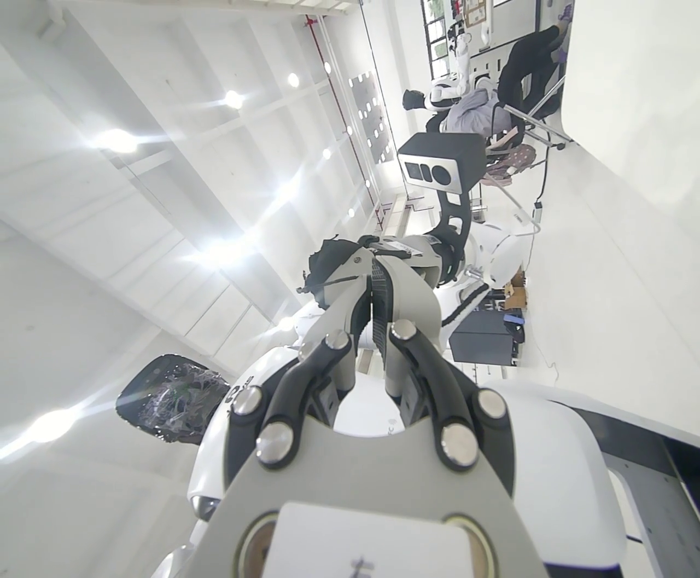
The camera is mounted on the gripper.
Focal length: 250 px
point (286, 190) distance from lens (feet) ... 12.4
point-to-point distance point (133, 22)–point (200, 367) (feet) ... 11.1
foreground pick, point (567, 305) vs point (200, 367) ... point (200, 367)
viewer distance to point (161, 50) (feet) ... 7.8
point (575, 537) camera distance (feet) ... 0.8
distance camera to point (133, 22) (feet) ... 7.1
